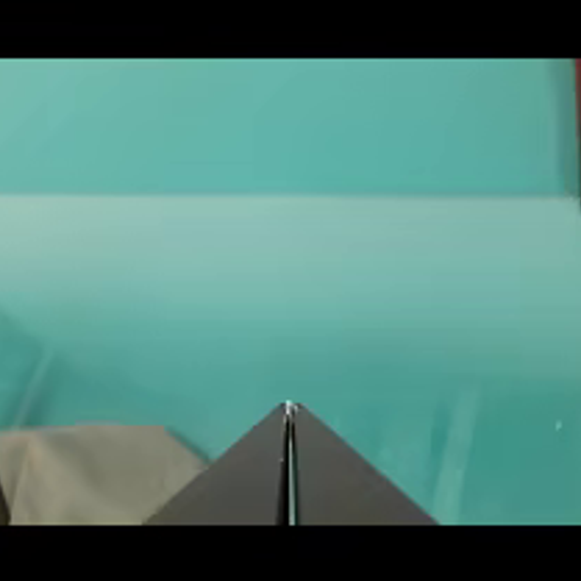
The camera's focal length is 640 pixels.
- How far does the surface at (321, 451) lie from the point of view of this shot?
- The camera is 13.2 centimetres from the surface at (321, 451).
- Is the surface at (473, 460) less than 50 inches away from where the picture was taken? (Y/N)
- Y
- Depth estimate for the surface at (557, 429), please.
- Depth: 53.9 centimetres.
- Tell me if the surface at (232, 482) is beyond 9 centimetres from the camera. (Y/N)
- Y
